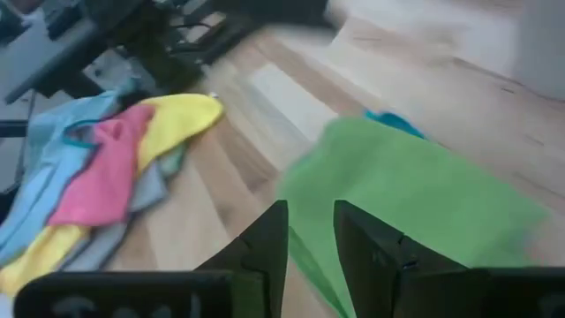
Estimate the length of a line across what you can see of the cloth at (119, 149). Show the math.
True size ≈ 18.9 cm
Opposite edges: (83, 224), (142, 104)
Size in the image = sqrt((142 - 83)^2 + (224 - 104)^2) = 134 px
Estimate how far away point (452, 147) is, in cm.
25.4
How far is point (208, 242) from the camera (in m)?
0.304
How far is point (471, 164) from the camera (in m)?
0.230
